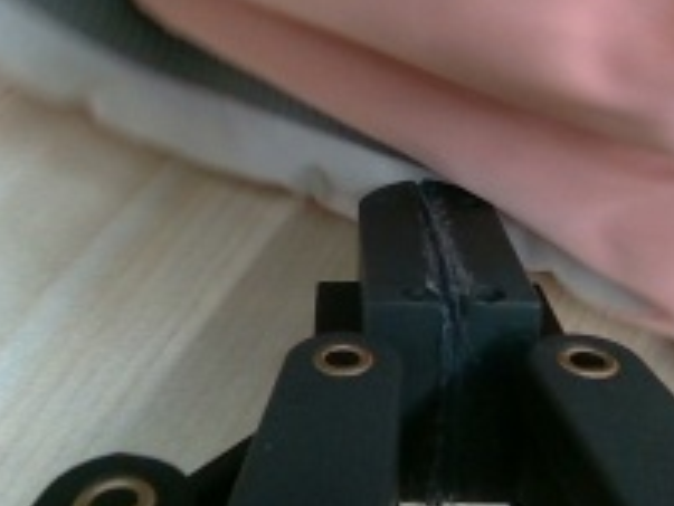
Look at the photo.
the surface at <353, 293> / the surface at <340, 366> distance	18 millimeters
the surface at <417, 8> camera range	85 millimeters
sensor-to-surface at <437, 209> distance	92 millimeters
